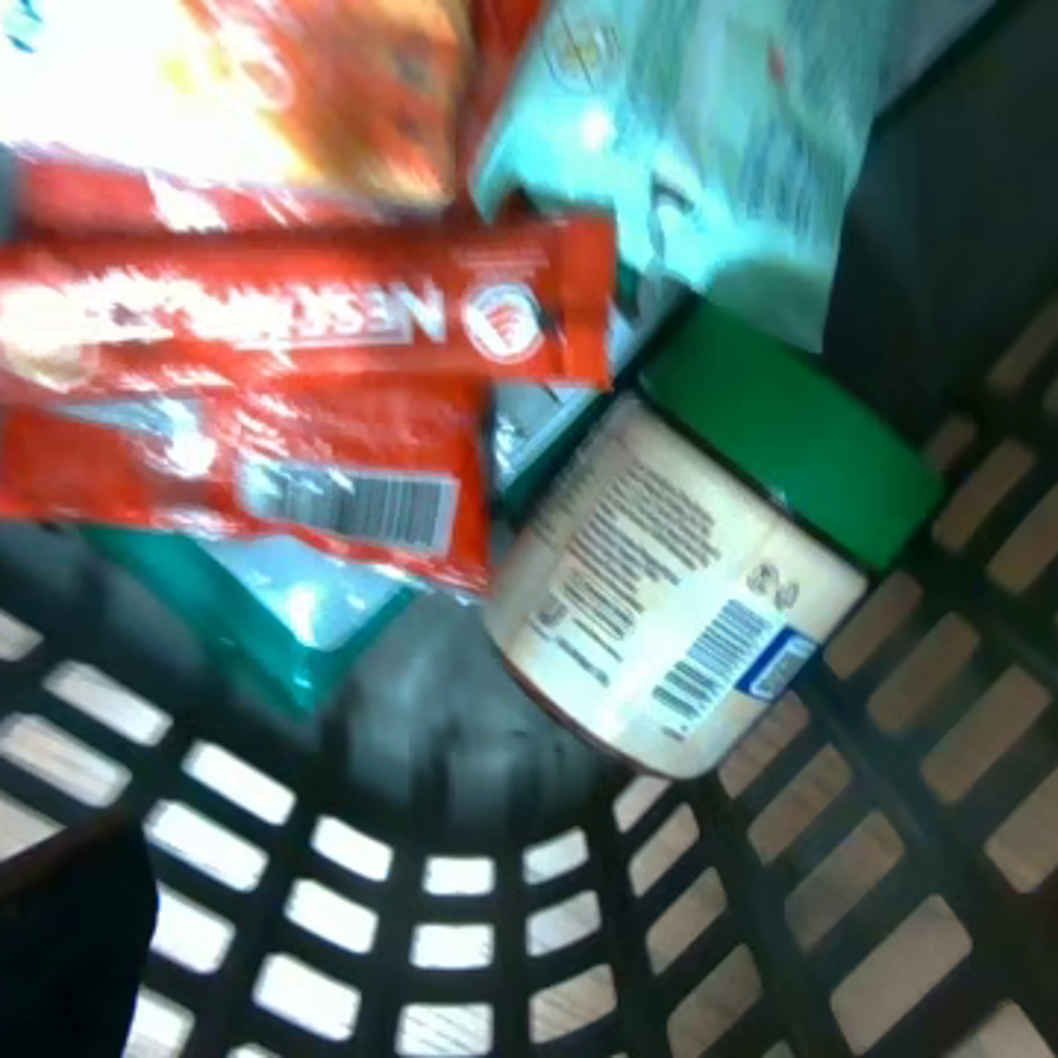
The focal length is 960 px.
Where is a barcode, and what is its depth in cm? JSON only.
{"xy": [365, 504], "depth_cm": 20.7}
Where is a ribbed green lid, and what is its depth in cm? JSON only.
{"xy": [789, 427], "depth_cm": 18.8}
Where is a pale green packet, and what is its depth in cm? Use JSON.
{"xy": [692, 104], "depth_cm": 18.9}
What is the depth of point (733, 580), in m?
0.19
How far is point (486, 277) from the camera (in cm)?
17.8
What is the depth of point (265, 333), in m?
0.18
